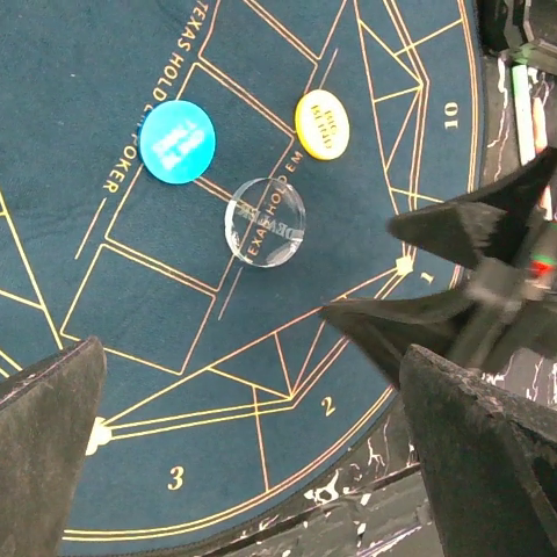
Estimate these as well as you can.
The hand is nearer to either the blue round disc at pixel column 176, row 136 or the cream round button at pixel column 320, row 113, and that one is the blue round disc.
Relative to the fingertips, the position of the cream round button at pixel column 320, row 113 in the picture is higher.
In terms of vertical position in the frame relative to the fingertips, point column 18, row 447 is further down.
